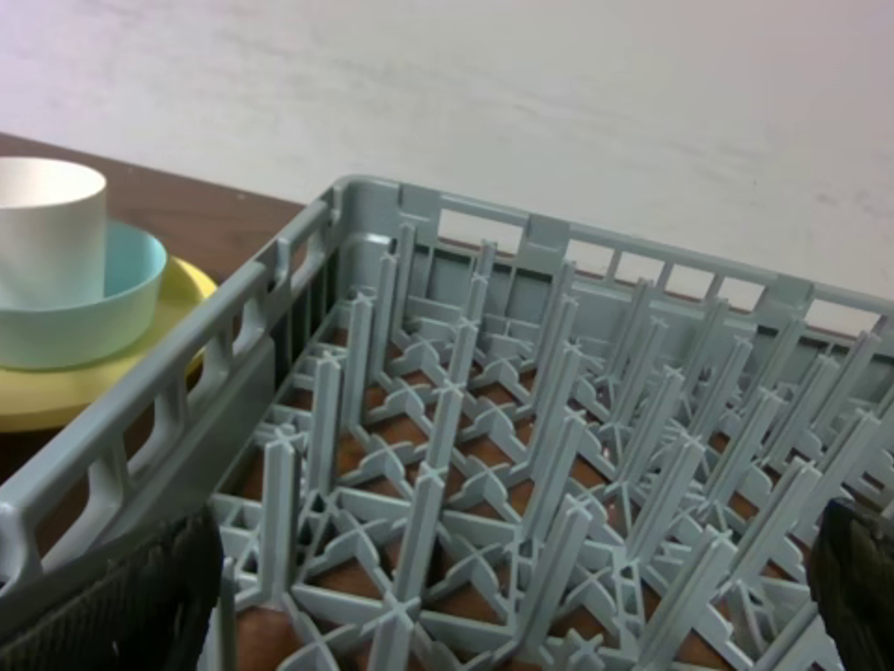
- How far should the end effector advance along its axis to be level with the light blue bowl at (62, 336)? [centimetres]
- 20.6 cm forward.
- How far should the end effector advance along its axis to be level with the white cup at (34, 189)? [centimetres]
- 27.2 cm forward.
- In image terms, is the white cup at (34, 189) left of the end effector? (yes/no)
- yes
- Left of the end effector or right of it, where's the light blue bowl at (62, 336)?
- It's left for the light blue bowl at (62, 336).
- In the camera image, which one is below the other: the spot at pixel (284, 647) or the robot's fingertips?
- In the camera image, the spot at pixel (284, 647) is below the robot's fingertips.
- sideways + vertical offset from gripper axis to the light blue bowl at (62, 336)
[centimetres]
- Move 23.0 cm left and 5.9 cm down.
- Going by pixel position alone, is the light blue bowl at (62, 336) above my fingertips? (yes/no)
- Yes.
